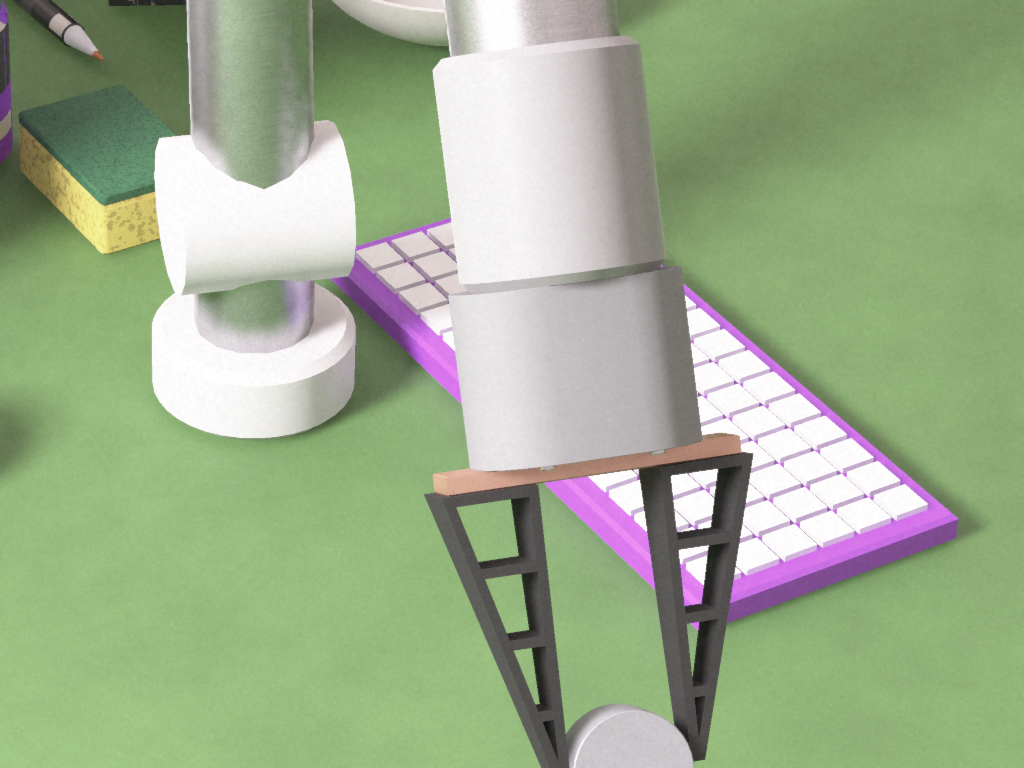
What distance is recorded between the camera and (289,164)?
165.6 centimetres

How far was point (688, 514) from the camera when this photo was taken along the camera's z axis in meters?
1.648

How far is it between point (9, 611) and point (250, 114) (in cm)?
22.6

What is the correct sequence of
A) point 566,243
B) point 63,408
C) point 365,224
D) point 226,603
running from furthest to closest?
point 365,224, point 63,408, point 226,603, point 566,243

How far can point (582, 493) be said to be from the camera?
166.3 centimetres

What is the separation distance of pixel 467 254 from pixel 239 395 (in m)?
0.519

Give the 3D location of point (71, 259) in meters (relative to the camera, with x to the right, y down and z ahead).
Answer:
(-0.201, -0.057, 1.818)

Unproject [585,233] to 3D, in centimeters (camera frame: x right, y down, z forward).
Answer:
(2.2, -4.4, 116.6)

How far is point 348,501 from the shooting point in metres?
1.674

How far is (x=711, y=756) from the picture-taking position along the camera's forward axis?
154.7 centimetres

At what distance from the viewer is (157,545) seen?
1.644 meters

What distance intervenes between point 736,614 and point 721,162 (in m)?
0.358

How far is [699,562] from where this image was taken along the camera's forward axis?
1.621m

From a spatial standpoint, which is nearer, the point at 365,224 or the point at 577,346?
the point at 577,346

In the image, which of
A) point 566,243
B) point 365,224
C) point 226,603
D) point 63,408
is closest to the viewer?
point 566,243

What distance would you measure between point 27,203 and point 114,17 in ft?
0.587

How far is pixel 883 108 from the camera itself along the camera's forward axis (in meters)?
1.958

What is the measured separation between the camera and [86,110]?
1.862m

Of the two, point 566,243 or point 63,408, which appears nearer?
point 566,243

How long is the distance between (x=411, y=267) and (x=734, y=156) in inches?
8.01

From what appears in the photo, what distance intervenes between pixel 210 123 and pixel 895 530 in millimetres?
330

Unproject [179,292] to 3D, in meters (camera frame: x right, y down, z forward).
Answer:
(-0.140, -0.039, 1.679)
